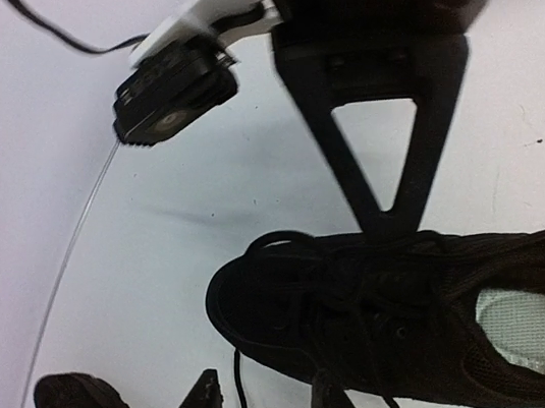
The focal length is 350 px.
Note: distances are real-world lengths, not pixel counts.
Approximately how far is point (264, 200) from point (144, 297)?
6.71 inches

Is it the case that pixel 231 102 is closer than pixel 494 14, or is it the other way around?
pixel 494 14

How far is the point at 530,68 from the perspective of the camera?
0.736ft

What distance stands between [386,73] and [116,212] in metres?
0.434

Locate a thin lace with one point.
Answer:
(239,396)

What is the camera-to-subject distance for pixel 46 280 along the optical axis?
49.4 centimetres

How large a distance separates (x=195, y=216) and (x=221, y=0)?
10.52 inches

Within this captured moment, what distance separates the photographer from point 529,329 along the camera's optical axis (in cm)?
12.9

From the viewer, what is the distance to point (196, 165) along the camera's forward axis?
394mm

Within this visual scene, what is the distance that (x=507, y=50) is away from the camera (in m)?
0.242

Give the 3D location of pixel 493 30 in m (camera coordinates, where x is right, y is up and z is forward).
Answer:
(0.212, 0.167, 0.257)

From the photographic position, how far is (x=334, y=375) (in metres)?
0.156

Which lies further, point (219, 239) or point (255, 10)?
point (219, 239)

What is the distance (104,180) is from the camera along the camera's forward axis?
1.682ft

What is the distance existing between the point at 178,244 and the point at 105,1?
49.7 cm

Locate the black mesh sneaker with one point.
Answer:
(401, 324)

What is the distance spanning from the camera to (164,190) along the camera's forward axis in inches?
16.02

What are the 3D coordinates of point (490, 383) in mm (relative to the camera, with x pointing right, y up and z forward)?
(80, -66, 99)

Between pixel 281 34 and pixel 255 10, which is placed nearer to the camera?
pixel 281 34
